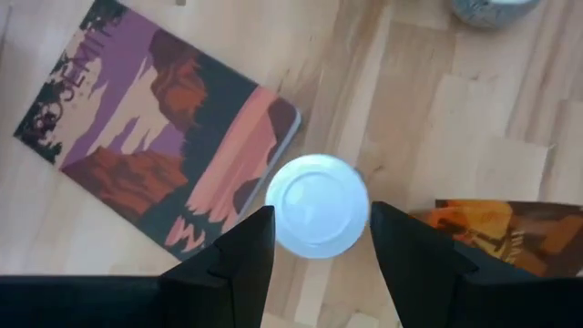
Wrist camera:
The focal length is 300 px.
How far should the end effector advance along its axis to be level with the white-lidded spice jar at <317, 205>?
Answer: Around 1.8 cm.
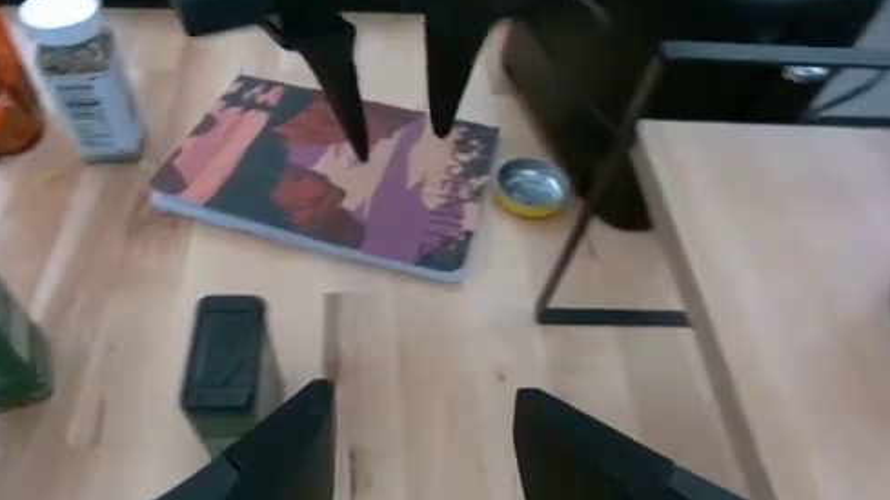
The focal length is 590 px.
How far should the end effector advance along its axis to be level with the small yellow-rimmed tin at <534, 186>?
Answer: Around 32.9 cm.
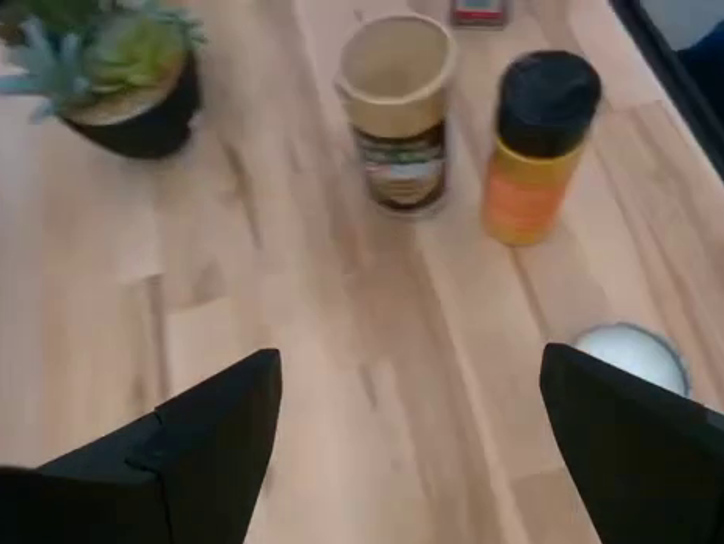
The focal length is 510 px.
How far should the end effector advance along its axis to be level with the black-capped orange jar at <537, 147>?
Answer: Around 13.7 cm.
